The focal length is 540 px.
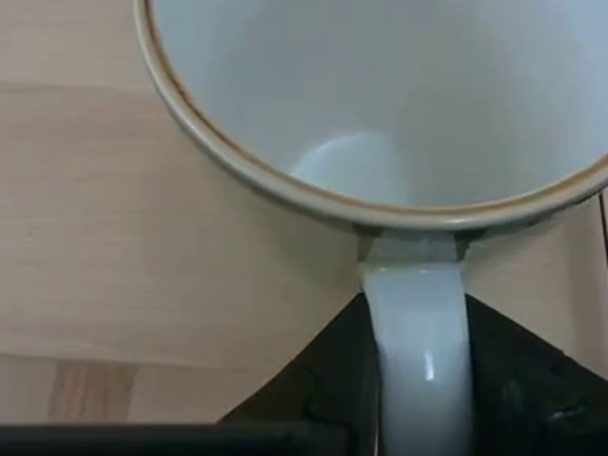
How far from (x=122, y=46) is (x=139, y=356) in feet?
0.431

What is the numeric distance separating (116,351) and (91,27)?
0.464ft

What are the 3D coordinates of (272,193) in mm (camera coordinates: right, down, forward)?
(-4, -5, 82)

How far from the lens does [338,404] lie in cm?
6.5

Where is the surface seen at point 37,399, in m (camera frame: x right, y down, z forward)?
(-0.154, 0.100, 0.329)

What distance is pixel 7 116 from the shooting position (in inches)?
8.81

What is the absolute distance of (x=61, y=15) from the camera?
0.794 ft

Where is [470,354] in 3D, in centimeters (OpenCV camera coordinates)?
(2.6, 2.0, 8.3)

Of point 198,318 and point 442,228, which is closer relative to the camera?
point 442,228

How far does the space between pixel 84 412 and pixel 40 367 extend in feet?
0.128

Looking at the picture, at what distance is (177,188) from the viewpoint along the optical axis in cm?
20.9

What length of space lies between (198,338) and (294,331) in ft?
0.107

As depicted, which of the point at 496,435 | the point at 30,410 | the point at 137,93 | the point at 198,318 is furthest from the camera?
the point at 30,410

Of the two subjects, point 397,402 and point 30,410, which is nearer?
point 397,402

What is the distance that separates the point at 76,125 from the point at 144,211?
4.8 cm

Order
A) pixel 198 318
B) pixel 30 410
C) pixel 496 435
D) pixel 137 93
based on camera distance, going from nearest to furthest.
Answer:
1. pixel 496 435
2. pixel 198 318
3. pixel 137 93
4. pixel 30 410

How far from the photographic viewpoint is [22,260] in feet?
0.660

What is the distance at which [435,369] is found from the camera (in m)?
0.080

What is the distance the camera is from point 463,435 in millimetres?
80

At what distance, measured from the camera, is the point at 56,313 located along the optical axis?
194 mm

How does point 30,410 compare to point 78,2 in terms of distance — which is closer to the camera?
point 78,2

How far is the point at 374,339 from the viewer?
0.275 feet

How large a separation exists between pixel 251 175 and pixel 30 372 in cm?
31.0
